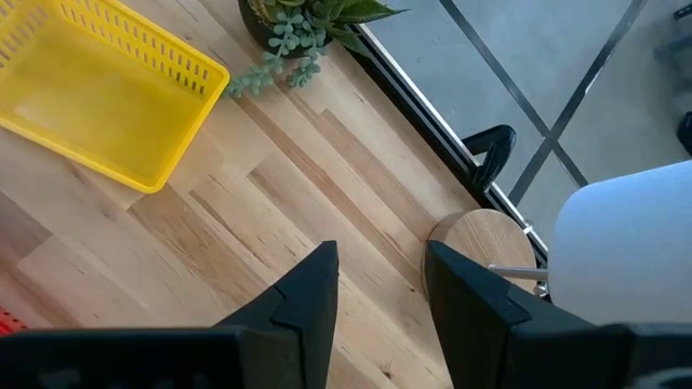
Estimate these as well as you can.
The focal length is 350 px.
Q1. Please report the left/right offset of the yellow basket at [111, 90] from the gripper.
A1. 21.2 cm left

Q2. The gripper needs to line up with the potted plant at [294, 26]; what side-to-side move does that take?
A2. 5.9 cm left

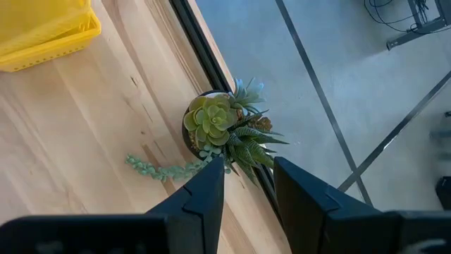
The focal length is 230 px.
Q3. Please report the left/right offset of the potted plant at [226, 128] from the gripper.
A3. 1.3 cm left

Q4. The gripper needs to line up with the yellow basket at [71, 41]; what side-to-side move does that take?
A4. 18.9 cm left

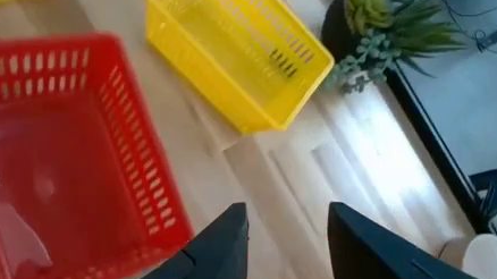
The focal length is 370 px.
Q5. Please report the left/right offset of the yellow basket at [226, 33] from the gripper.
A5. 4.1 cm left

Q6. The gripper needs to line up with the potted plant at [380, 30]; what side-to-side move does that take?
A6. 12.5 cm right

